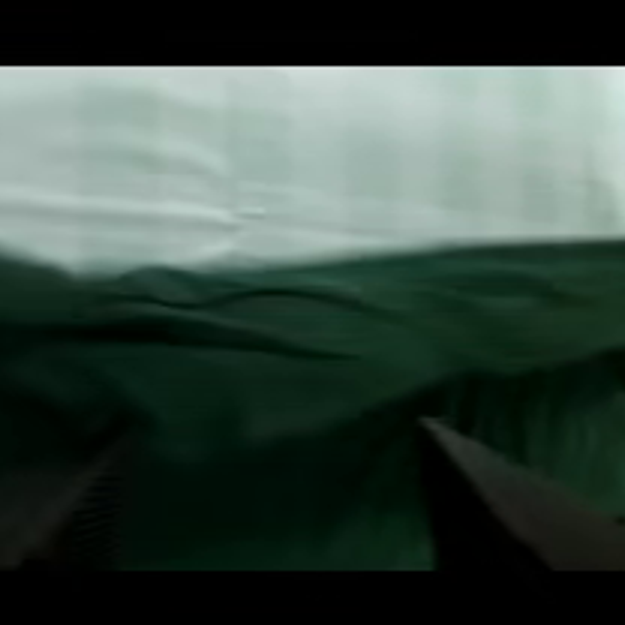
1. Work out how far the surface at x=148, y=283 is from the camera's viewpoint.
Maybe 33.7 cm.
2. Compute the depth of the surface at x=262, y=160 in camera coordinates.
Around 38.4 cm.
3. Could you check which is nearer to the camera, the surface at x=13, y=229 or the surface at x=587, y=94?
Looks like the surface at x=13, y=229.
4. Answer this for the image: the surface at x=109, y=142 closer to the camera than the surface at x=539, y=85? Answer yes or no.
yes
5. Can you tell how far the surface at x=341, y=160 is from the camera?
The depth is 41.5 cm.
6. Can you estimate how far the surface at x=587, y=94 is from the surface at x=109, y=142?
Roughly 38.8 cm in a straight line.
7. If you measured straight from the surface at x=539, y=85 to the surface at x=262, y=160 with a ruler, what would you get?
Best guess: 25.1 cm.
